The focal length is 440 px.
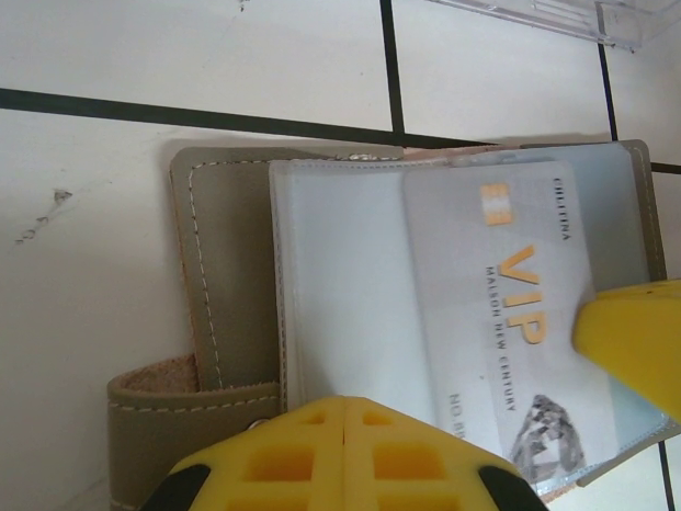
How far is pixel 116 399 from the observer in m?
0.073

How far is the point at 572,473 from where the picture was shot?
0.119 metres

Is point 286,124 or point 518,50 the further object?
point 518,50

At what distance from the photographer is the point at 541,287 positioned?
0.394 feet

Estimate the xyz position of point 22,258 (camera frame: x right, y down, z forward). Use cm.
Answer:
(-5.7, 0.0, 7.7)

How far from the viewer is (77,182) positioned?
0.083 metres

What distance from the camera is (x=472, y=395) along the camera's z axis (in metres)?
0.107

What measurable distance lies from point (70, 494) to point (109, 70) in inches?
3.20

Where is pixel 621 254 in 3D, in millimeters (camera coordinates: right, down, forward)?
(89, 0, 136)

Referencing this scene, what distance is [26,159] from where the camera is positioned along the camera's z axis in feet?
0.261

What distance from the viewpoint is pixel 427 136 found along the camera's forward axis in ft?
0.404

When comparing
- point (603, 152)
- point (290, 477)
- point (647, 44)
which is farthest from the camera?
point (647, 44)

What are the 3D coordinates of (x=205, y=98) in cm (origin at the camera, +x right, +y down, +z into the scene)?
(-3.0, -3.5, 9.6)

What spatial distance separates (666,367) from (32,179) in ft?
0.465

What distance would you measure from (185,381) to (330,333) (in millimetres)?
31

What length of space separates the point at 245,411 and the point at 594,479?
4.31 inches

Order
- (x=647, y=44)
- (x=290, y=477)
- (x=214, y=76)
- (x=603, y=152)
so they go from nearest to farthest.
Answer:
1. (x=290, y=477)
2. (x=214, y=76)
3. (x=603, y=152)
4. (x=647, y=44)

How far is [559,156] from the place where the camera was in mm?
129

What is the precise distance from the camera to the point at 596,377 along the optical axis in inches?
5.00

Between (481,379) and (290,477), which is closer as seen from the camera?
(290,477)

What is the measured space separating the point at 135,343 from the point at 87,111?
0.154 ft

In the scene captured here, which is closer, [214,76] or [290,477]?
[290,477]

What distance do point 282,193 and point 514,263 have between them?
0.066 m
